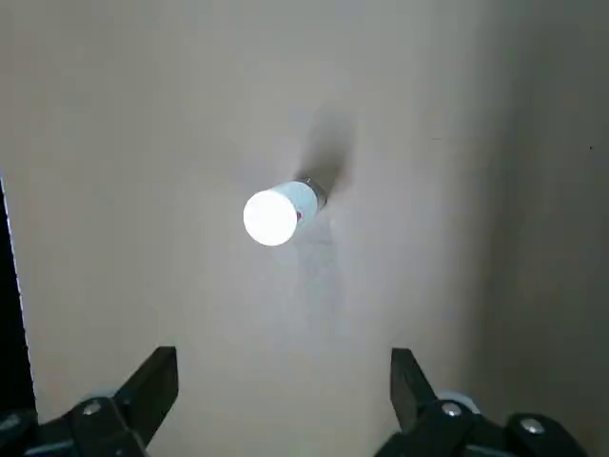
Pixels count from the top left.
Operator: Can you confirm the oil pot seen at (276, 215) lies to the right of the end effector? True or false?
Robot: False
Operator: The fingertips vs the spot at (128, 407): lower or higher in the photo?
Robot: Higher
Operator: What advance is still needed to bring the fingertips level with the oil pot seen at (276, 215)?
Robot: 244 mm
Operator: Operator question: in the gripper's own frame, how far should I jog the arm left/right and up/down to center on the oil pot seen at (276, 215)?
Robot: Left: 28 mm, then up: 39 mm
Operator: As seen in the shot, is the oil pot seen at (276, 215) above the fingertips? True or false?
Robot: True
